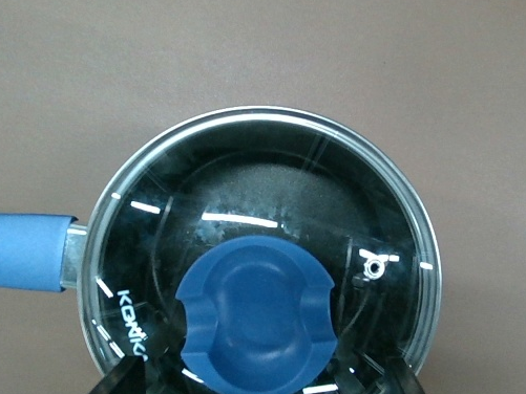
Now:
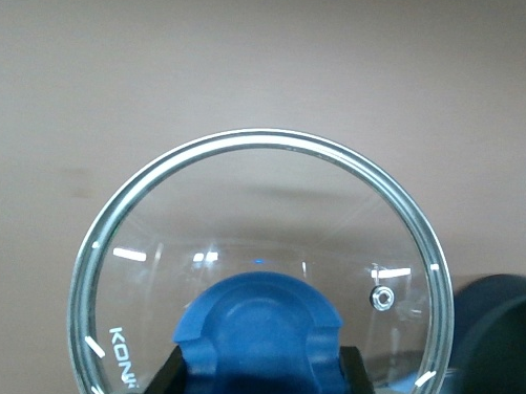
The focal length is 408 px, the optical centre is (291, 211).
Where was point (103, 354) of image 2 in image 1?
moved
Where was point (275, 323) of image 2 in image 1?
moved
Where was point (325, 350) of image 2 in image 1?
moved
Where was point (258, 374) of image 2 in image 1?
moved
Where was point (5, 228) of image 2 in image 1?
out of view
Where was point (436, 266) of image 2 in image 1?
moved
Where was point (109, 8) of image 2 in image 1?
out of view
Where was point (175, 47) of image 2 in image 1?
out of view
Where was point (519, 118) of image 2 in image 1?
out of view
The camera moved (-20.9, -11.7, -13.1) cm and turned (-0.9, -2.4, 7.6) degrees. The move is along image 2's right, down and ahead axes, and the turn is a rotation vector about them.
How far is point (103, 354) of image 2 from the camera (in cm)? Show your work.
In image 1: it moved, so can't triangulate
Depth ~ 18.7 cm
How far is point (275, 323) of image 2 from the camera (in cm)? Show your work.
In image 1: it moved, so can't triangulate
Depth ~ 13.9 cm
